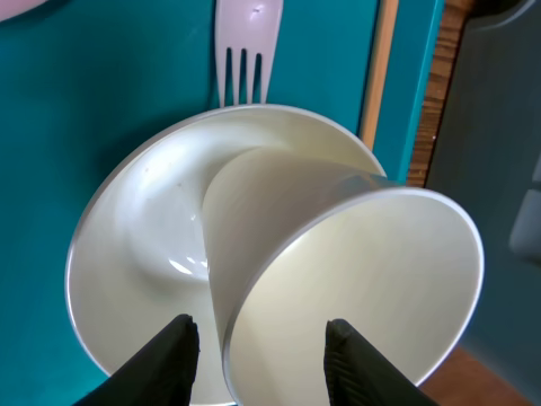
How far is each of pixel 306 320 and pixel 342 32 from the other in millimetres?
120

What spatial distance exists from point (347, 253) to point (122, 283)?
9.0 cm

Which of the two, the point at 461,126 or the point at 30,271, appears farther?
the point at 461,126

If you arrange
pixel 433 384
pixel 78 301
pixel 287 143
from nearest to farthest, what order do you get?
pixel 78 301
pixel 287 143
pixel 433 384

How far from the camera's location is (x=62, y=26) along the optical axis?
12.2 centimetres

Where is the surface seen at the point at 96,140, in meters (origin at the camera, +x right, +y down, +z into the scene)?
(-0.067, -0.024, 0.139)

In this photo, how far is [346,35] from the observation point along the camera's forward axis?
0.155 m

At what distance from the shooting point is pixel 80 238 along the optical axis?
122mm

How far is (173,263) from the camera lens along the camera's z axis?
16.0 centimetres

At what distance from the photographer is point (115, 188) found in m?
0.131

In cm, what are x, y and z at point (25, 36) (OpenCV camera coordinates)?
(-8.2, -5.6, 12.0)

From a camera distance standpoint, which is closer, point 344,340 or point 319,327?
point 344,340

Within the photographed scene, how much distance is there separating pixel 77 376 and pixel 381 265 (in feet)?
0.506

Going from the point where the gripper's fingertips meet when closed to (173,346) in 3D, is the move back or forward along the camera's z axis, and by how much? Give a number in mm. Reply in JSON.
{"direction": "back", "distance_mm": 21}

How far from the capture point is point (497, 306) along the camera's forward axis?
0.170m

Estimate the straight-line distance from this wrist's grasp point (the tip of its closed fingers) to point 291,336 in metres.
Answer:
0.051

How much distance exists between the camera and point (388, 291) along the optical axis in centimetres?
13.2

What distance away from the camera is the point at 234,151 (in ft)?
0.485

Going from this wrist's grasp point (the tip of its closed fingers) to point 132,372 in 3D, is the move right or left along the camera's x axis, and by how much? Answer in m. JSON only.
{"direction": "left", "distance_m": 0.021}

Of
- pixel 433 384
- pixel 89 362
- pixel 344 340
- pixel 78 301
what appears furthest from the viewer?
pixel 433 384

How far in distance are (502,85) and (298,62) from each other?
91 mm

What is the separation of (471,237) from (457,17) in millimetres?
126

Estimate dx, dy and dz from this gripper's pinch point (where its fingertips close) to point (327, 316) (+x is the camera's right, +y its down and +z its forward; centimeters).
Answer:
(2.5, 1.1, 5.0)

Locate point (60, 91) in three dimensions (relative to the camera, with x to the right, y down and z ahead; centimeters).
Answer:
(-7.6, -4.0, 12.9)

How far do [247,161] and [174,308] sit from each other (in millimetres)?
71

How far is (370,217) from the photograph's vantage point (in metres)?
0.136

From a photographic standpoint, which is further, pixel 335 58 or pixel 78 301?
pixel 335 58
